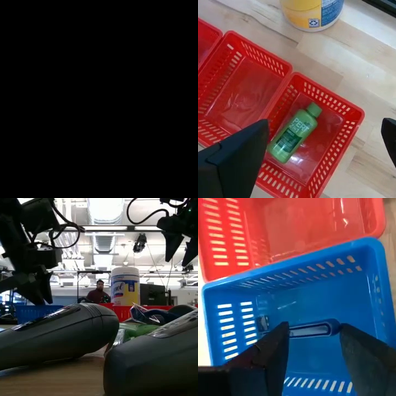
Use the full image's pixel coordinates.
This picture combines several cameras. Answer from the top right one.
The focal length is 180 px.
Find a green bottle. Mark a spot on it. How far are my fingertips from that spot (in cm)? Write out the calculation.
Where the fingertips would meet: pixel (330, 129), depth: about 10.9 cm
Green bottle: pixel (294, 132), depth: about 26.2 cm
Forward = object depth - fingertip depth = 26.2 - 10.9 = 15.3 cm
Right of the fingertips: about -3.7 cm
Down from the fingertips: about 3.0 cm
Total distance = sqrt(forward^2 + right^2 + down^2) = sqrt(15.3^2 + (-3.7)^2 + 3.0^2) = 16.0 cm
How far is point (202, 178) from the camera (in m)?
0.051
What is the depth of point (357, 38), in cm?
31.2
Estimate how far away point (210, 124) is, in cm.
28.6
